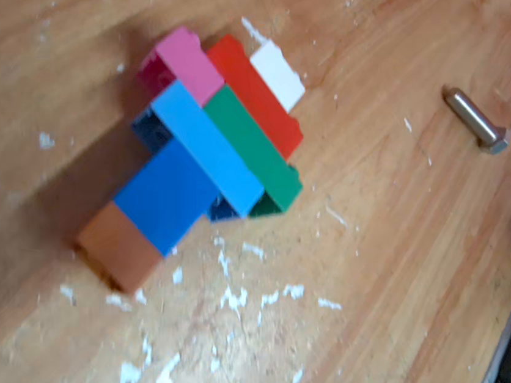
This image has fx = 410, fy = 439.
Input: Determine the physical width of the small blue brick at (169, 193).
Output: From the image, the width of the small blue brick at (169, 193) is estimated at 37 millimeters.
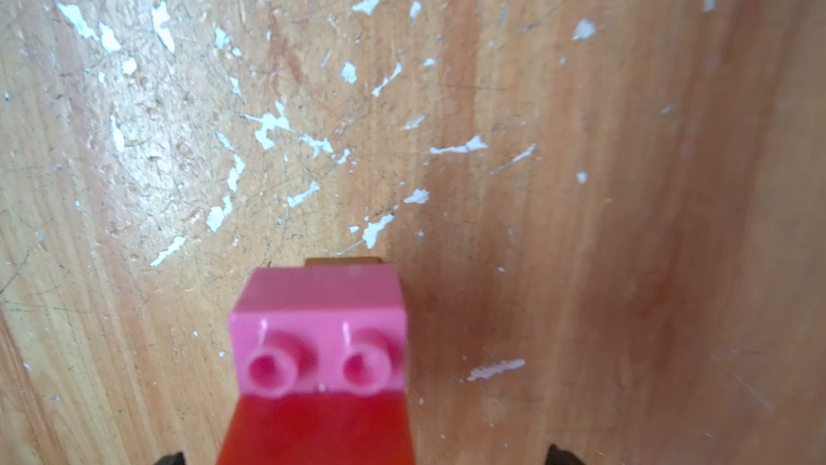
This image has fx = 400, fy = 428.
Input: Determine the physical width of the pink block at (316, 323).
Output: From the image, the width of the pink block at (316, 323) is estimated at 32 millimeters.
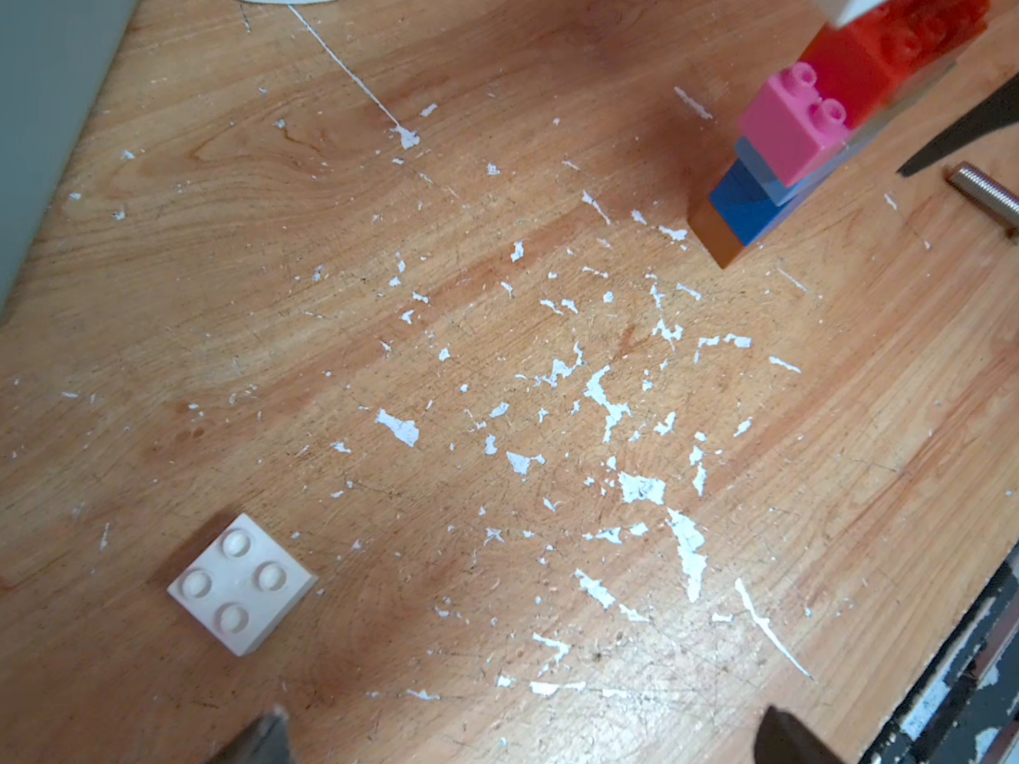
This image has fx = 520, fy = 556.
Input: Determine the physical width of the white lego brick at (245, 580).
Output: From the image, the width of the white lego brick at (245, 580) is estimated at 34 millimeters.
